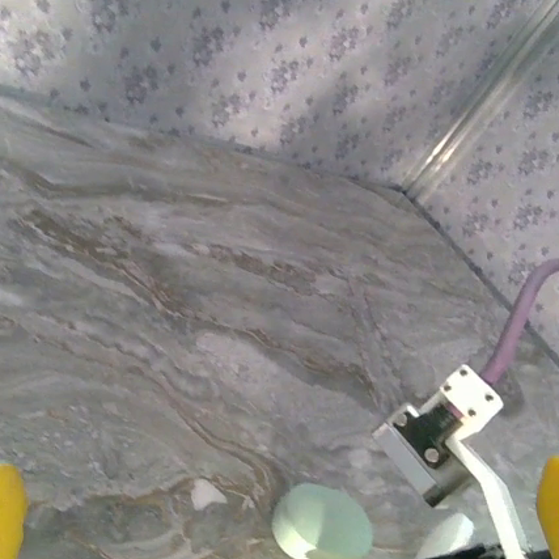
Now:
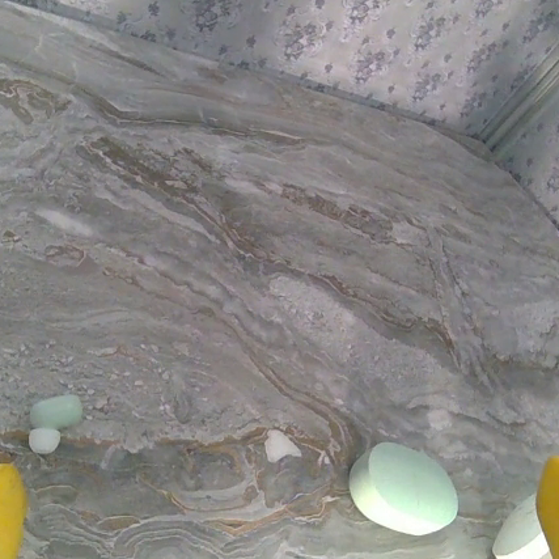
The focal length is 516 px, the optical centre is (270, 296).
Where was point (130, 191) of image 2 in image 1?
[60, 260]
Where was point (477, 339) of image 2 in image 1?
[396, 380]
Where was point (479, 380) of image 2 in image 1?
hidden
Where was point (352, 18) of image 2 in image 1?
[273, 89]
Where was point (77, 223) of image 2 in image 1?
[9, 293]
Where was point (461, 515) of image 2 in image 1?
[380, 547]
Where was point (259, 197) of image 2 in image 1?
[187, 258]
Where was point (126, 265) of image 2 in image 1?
[56, 331]
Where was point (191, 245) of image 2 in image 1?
[120, 308]
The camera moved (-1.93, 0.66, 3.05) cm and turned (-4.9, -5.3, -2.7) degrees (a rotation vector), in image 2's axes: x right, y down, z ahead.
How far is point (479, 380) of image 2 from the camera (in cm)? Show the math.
Match in image 1: hidden, so can't triangulate
Estimated depth ≈ 40.3 cm
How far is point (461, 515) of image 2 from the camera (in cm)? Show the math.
Match in image 1: (380, 547)
Lens distortion: small
Corrected for the turn = (380, 547) rotated by (4.9, 5.3, 2.7) degrees = (415, 505)
Parallax in x = 415 - 461 = -46 px
Pixels from centre = 415 - 270 = 145 px
Depth = (focal length · move right - pixels from centre · move ahead) / parallax = (516 · (-1.93) - 145 · 3.05) / (-46) = (-995.88 - 442.25) / (-46) = -1438.13 / (-46) = 31.3 cm
